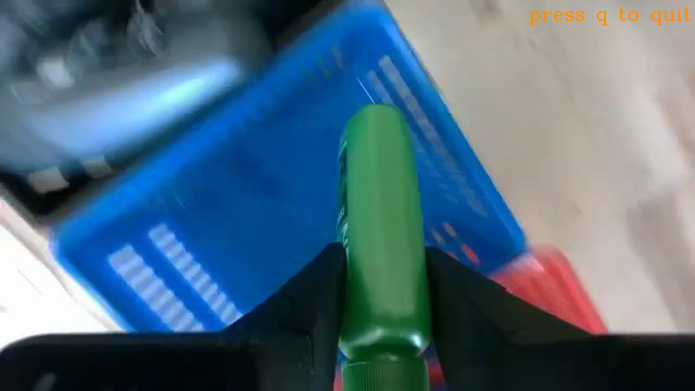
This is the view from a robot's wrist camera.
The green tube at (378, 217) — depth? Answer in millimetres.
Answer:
100
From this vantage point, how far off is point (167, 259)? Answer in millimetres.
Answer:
172
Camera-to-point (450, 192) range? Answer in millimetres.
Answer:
175
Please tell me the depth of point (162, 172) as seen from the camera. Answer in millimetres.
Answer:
131
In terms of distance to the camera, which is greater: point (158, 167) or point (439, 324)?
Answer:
point (158, 167)
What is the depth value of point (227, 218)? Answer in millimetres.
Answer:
188
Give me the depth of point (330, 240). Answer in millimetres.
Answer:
192
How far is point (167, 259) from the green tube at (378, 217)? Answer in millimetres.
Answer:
124
